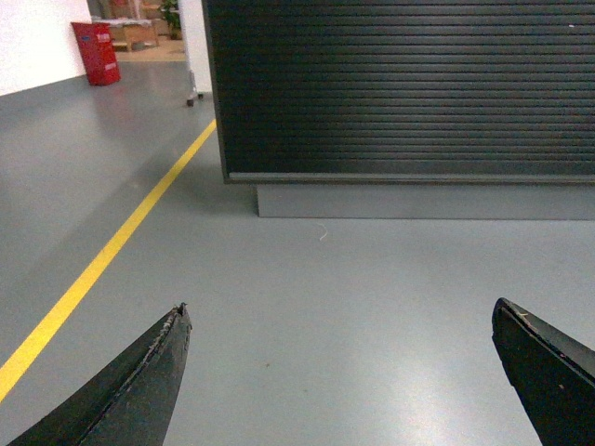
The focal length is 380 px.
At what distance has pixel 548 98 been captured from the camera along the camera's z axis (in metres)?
1.04

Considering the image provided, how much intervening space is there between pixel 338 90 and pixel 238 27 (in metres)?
0.31

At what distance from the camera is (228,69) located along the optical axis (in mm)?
1023

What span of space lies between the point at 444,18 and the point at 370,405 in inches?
36.86

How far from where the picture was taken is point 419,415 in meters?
0.68

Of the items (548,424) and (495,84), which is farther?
(495,84)

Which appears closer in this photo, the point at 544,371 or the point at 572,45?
the point at 544,371

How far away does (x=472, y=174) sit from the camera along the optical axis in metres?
1.15

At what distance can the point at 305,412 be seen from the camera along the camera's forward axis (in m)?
0.69

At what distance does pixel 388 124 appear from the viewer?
108.0 cm

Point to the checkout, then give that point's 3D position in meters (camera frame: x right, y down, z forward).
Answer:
(400, 88), at (0.257, -0.393, 1.032)

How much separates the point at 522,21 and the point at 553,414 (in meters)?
1.15

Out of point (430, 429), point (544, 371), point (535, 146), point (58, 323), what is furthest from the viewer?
point (535, 146)

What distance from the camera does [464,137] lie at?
1.09 meters

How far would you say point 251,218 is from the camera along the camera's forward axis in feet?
4.23

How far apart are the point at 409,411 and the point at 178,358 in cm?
70.4

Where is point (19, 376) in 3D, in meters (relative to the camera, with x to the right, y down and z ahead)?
(-0.586, 0.299, 0.753)

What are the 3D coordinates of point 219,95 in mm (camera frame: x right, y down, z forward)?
(-248, -385, 1059)
